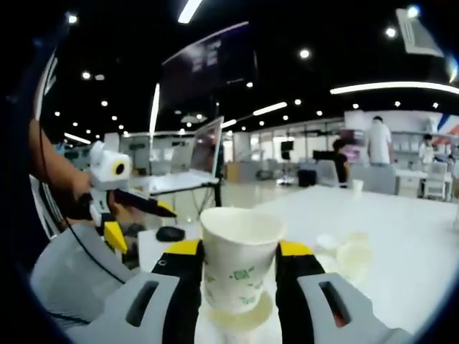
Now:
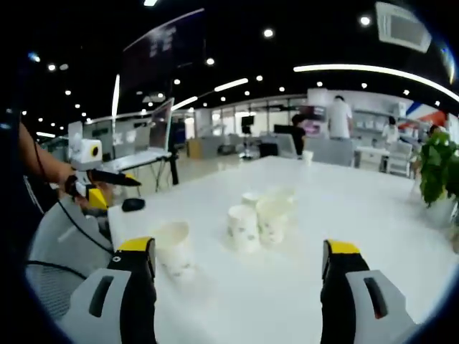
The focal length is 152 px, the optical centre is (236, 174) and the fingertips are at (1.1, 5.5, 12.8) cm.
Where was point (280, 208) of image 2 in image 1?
[359, 256]
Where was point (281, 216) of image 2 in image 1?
[361, 267]
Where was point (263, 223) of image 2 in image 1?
[344, 275]
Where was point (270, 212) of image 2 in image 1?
[350, 261]
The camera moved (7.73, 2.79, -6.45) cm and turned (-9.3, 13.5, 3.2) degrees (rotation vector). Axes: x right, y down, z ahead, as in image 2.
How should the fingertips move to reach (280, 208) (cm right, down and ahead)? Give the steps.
In image 1: (359, 256)
Lens distortion: too large to triangulate
Estimated depth ~ 28.6 cm
Right of the camera ~ 8.5 cm
Down from the camera ~ 6.6 cm
Offset = (right, down, depth) - fingertips = (8.5, 6.6, 28.6) - (1.1, 5.5, 12.8) = (7.4, 1.1, 15.8) cm
If I closed now, would that point be between the fingertips? no
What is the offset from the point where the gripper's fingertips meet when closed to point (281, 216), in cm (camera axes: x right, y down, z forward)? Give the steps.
In image 1: (361, 267)
Lens distortion: too large to triangulate
Estimated depth ~ 26.6 cm
Right of the camera ~ 8.3 cm
Down from the camera ~ 7.9 cm
Offset = (right, down, depth) - fingertips = (8.3, 7.9, 26.6) - (1.1, 5.5, 12.8) = (7.2, 2.4, 13.8) cm
If I closed now, would that point be between the fingertips? no
